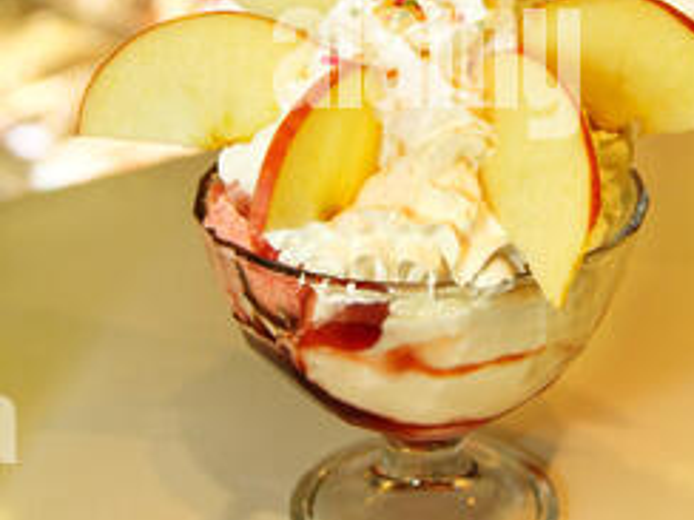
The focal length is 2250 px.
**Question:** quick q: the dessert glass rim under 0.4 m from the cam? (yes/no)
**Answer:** No

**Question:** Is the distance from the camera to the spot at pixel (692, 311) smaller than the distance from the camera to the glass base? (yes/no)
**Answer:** No

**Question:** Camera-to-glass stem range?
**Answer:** ~0.620 m

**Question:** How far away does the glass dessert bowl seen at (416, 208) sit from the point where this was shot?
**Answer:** ~0.559 m

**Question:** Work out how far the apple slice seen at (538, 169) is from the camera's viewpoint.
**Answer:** ~0.557 m

